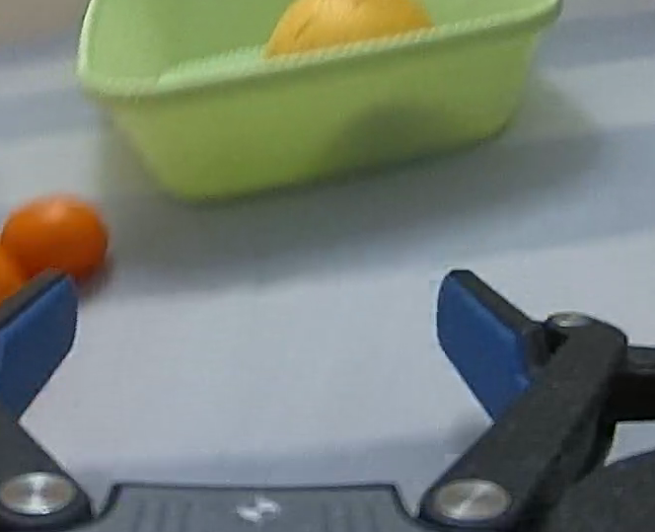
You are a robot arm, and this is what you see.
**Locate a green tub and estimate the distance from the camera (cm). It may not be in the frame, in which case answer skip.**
column 322, row 117, 23.2 centimetres

